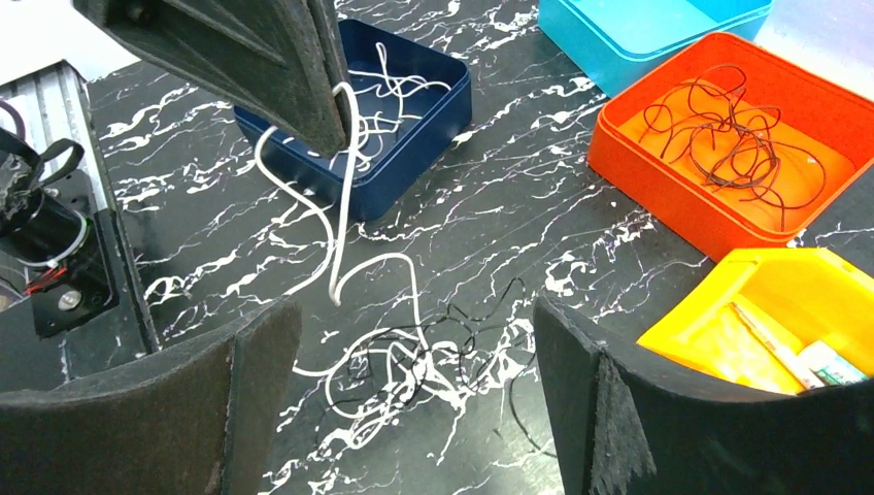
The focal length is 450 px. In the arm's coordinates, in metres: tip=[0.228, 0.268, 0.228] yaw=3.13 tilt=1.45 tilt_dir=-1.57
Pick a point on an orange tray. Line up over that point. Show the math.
Orange tray: at (724, 222)
Spot straight below the gripper: (453, 433)
Offset right in the image ~ 0.218 m
Offset up in the image ~ 0.138 m
Image right, in the arm's axes = (cos(yaw), sin(yaw)) = (cos(3.13), sin(3.13)) = (-1.000, 0.012)
Image up, in the arm's axes = (-sin(yaw), cos(yaw)) = (-0.012, -1.000)
Move = offset right * image right + offset up * image up = 0.218 * (-1.000, 0.012) + 0.138 * (-0.012, -1.000) = (-0.220, -0.135) m
New position = tip + move = (0.228, 0.268) + (-0.220, -0.135) = (0.008, 0.133) m
Length of the move = sqrt((-0.220)**2 + (-0.135)**2) = 0.258 m
Lined up to begin with (within 0.02 m)? 0.258 >= 0.02, so no
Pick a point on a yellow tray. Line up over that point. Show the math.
Yellow tray: at (802, 291)
Spot straight below the gripper: (453, 433)
Offset right in the image ~ 0.253 m
Offset up in the image ~ 0.078 m
Image right, in the arm's axes = (cos(yaw), sin(yaw)) = (cos(3.13), sin(3.13)) = (-1.000, 0.012)
Image up, in the arm's axes = (-sin(yaw), cos(yaw)) = (-0.012, -1.000)
Move = offset right * image right + offset up * image up = 0.253 * (-1.000, 0.012) + 0.078 * (-0.012, -1.000) = (-0.254, -0.075) m
New position = tip + move = (0.228, 0.268) + (-0.254, -0.075) = (-0.026, 0.193) m
Length of the move = sqrt((-0.254)**2 + (-0.075)**2) = 0.265 m
Lined up to begin with (within 0.02 m)? 0.265 >= 0.02, so no
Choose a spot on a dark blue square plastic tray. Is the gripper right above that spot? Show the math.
Dark blue square plastic tray: at (413, 146)
Spot straight below the gripper: (453, 433)
Offset right in the image ~ -0.027 m
Offset up in the image ~ 0.244 m
Image right, in the arm's axes = (cos(yaw), sin(yaw)) = (cos(3.13), sin(3.13)) = (-1.000, 0.012)
Image up, in the arm's axes = (-sin(yaw), cos(yaw)) = (-0.012, -1.000)
Move = offset right * image right + offset up * image up = -0.027 * (-1.000, 0.012) + 0.244 * (-0.012, -1.000) = (0.024, -0.244) m
New position = tip + move = (0.228, 0.268) + (0.024, -0.244) = (0.252, 0.024) m
Length of the move = sqrt(0.024**2 + (-0.244)**2) = 0.245 m
Lined up (within 0.02 m)? 0.245 >= 0.02, so no
